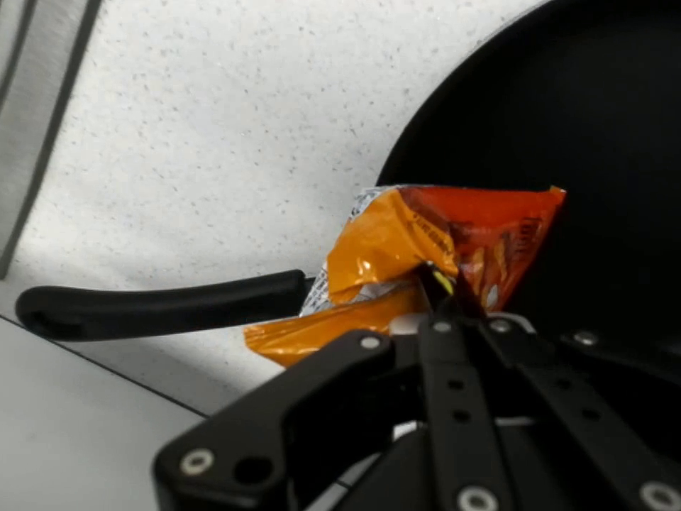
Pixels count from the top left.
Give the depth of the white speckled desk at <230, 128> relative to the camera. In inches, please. 11.8 in.
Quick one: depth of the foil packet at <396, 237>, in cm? 15.6 cm.
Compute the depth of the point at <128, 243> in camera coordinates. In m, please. 0.356 m.
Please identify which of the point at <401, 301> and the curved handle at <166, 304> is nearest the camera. The point at <401, 301>.
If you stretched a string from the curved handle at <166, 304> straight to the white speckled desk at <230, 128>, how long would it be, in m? 0.107 m.
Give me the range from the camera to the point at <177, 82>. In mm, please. 290 mm.
